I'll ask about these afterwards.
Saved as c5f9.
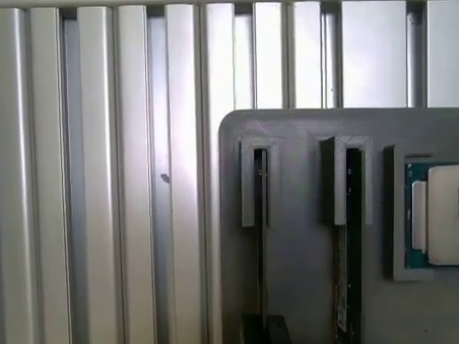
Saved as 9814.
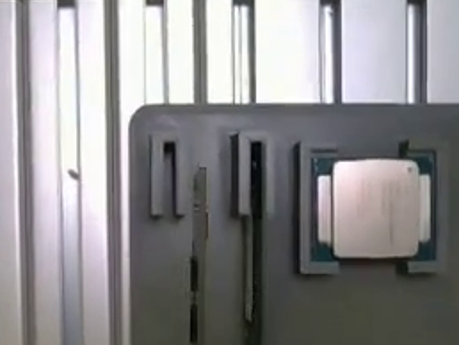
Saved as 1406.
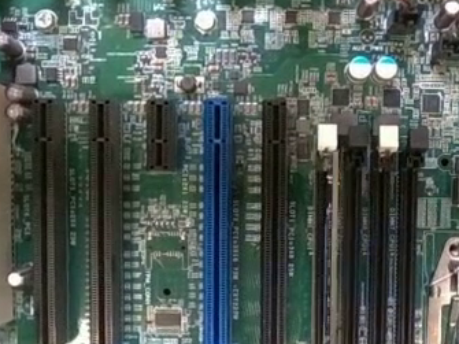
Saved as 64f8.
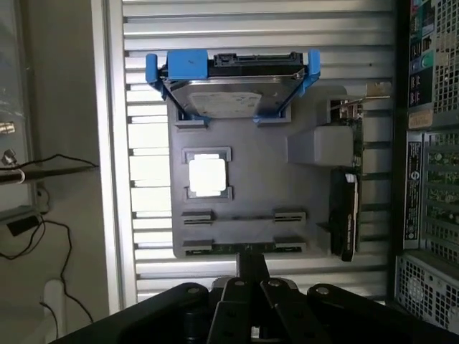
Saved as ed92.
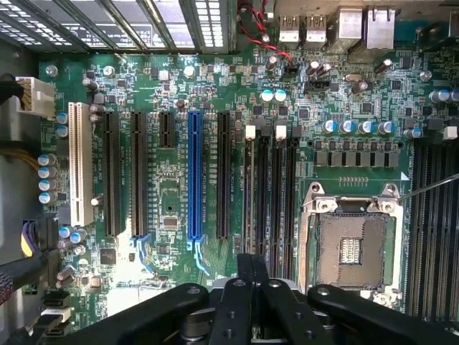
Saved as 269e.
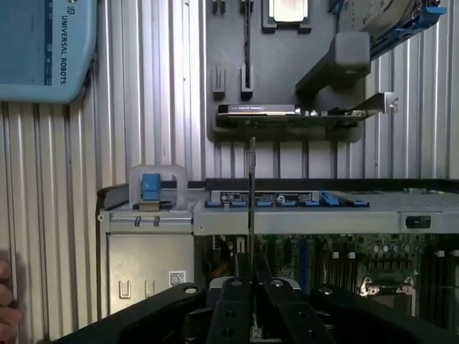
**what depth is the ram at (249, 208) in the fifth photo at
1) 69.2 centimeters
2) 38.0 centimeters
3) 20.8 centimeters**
3

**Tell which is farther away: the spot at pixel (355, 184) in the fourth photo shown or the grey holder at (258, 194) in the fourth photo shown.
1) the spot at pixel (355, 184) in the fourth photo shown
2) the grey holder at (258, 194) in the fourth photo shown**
2

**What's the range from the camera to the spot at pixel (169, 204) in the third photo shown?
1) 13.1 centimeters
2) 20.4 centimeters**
2

